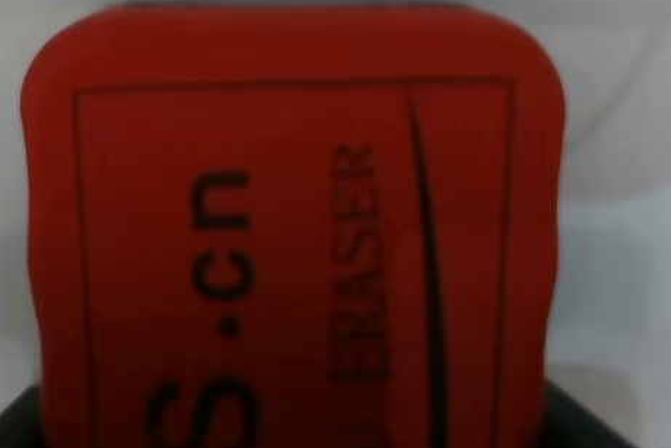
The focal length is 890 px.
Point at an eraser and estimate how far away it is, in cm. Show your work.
Pixel: (294, 277)
Edges: (29, 273), (556, 273)
Size in pixels = 556 - 29 = 527 px
Physical size ~ 5.2 cm
Distance from the camera = focal length * physical size / size in pixels = 890 * 5.2 / 527 = 8.8 cm
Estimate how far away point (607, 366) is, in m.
0.119
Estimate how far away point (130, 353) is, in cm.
8.8
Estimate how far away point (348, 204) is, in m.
0.086
